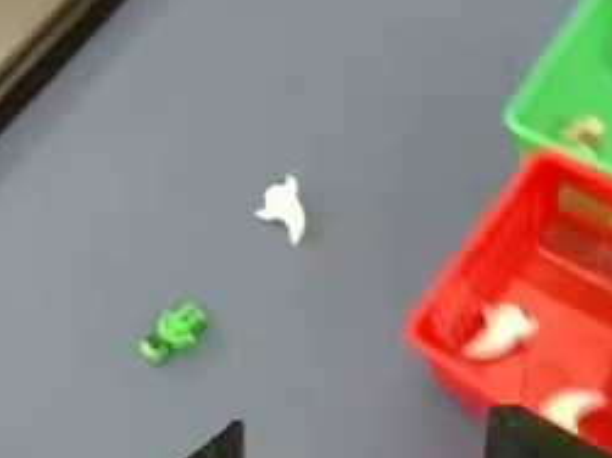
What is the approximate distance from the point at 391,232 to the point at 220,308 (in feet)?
0.32

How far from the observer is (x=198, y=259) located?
0.41 m

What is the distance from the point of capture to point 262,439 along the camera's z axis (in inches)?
14.19

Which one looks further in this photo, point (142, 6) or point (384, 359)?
point (142, 6)

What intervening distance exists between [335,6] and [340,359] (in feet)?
0.77

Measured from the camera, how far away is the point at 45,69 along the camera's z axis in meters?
0.49

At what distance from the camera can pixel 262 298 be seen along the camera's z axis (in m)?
0.40

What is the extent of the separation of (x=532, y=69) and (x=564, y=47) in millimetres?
72

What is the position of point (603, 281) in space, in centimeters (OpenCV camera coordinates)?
(14.2, 2.6, 38.3)

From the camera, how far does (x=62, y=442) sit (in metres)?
0.37

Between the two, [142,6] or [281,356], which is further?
[142,6]

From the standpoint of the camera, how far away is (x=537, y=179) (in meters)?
0.36

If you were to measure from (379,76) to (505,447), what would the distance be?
1.296ft

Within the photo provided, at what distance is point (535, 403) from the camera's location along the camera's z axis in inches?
14.00

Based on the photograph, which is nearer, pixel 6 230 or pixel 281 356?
pixel 281 356

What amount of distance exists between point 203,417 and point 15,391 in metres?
0.10

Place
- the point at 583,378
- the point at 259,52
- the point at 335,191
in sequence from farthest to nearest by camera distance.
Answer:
the point at 259,52
the point at 335,191
the point at 583,378

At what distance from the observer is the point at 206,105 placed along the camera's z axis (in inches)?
18.52

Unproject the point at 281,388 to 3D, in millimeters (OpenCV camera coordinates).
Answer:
(-12, 77, 373)

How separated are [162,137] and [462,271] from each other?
0.678ft

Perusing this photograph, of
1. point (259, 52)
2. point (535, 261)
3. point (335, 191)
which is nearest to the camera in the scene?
point (535, 261)

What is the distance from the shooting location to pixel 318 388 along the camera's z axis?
1.219 feet

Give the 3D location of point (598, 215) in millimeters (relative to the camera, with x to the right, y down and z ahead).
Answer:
(131, -5, 362)
